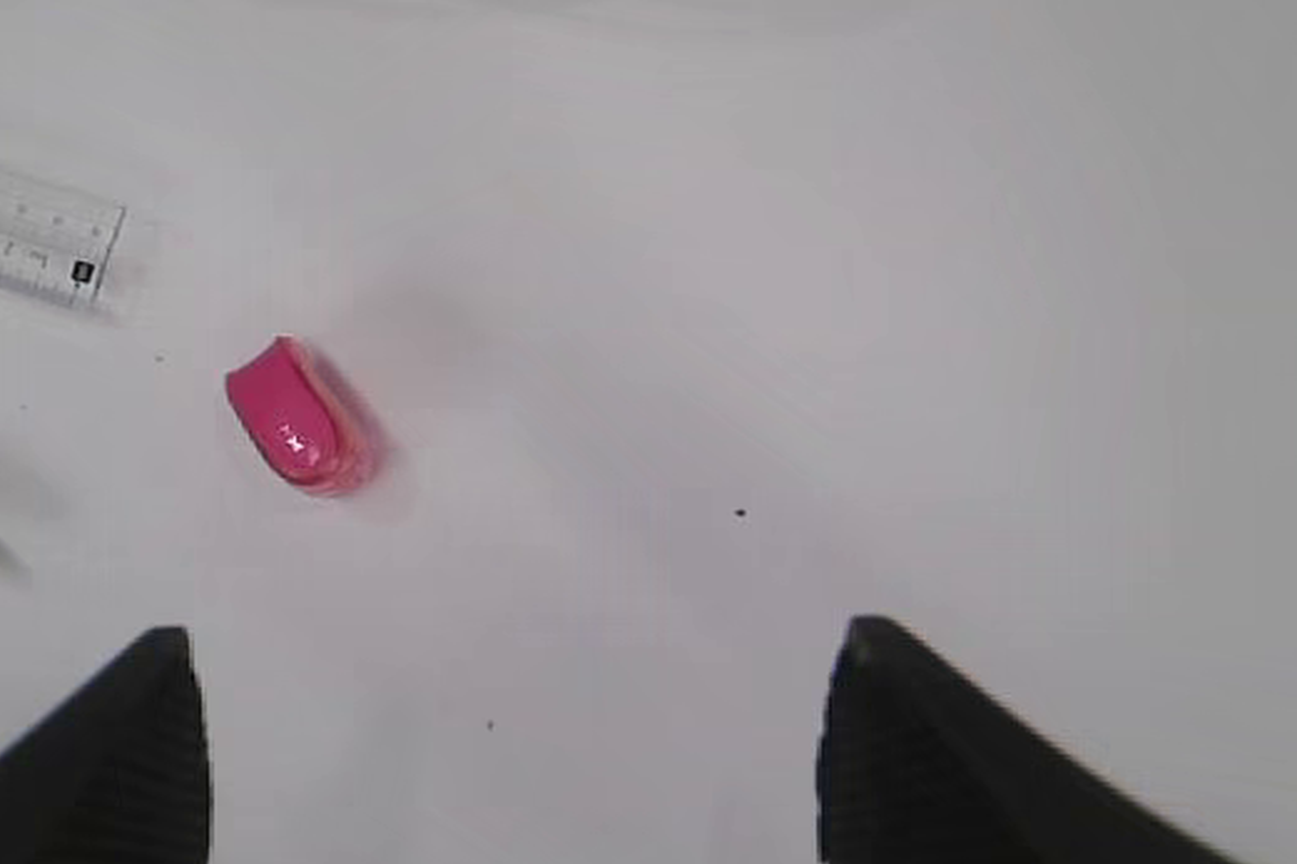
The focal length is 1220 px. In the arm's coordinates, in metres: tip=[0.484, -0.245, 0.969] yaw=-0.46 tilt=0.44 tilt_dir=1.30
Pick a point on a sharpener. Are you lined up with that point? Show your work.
Sharpener: pixel (302, 419)
Where the gripper would land: (554, 505)
Offset right in the picture ~ -0.056 m
Offset up in the picture ~ 0.021 m
Picture right, in the arm's axes = (cos(yaw), sin(yaw)) = (cos(-0.46), sin(-0.46)) = (0.896, -0.444)
Picture up, in the arm's axes = (-sin(yaw), cos(yaw)) = (0.444, 0.896)
Move = offset right * picture right + offset up * picture up = -0.056 * (0.896, -0.444) + 0.021 * (0.444, 0.896) = (-0.041, 0.044) m
New position = tip + move = (0.484, -0.245) + (-0.041, 0.044) = (0.443, -0.201) m
Length of the move = sqrt((-0.041)**2 + 0.044**2) = 0.060 m
Lined up (within 0.02 m)? 0.060 >= 0.02, so no
